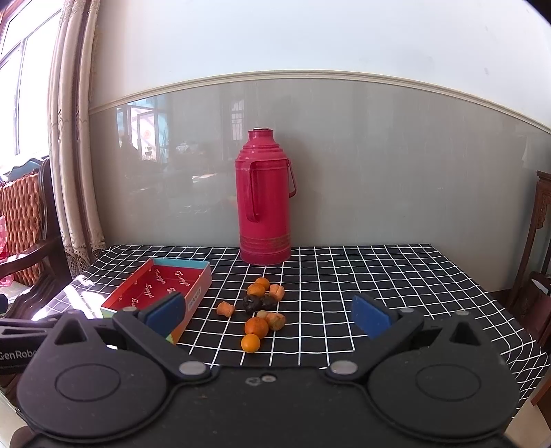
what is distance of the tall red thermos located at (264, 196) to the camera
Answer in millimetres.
I'd estimate 635 millimetres.
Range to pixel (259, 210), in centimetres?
Its depth is about 64.8 centimetres.
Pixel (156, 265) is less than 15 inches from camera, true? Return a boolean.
false
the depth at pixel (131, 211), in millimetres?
About 844 millimetres.
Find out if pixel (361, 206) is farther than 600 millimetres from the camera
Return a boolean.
true
